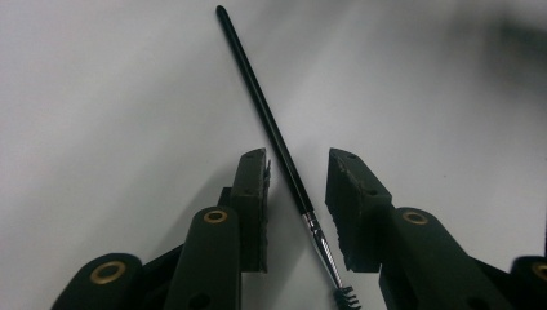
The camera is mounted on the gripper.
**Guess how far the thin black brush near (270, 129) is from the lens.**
It's 124 mm away.

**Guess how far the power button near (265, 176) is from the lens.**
This photo doesn't show any power button.

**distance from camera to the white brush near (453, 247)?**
I don't see a white brush.

